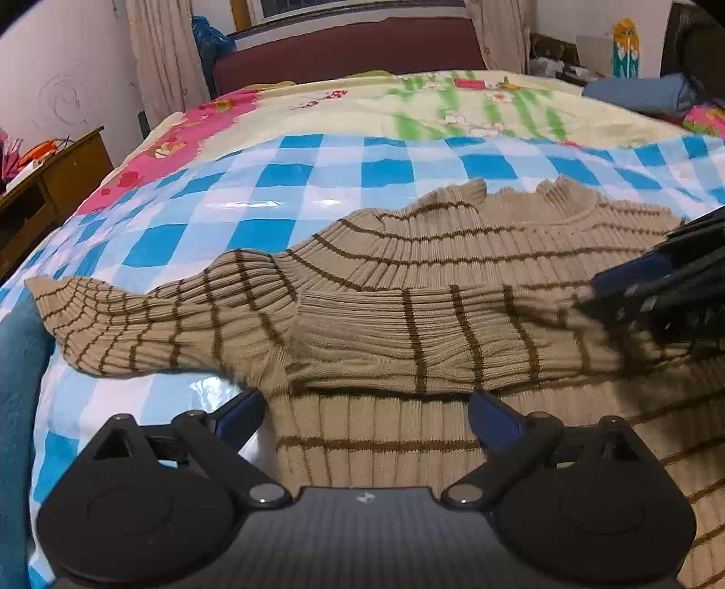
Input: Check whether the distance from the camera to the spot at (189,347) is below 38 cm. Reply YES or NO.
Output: YES
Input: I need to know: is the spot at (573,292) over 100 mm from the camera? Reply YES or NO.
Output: YES
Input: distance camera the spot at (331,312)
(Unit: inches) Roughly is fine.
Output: 7 in
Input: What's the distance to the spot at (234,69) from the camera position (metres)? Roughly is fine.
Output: 1.57 m
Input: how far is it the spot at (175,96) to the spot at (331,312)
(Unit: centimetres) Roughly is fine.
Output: 220 cm
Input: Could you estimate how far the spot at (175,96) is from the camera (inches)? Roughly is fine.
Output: 59 in
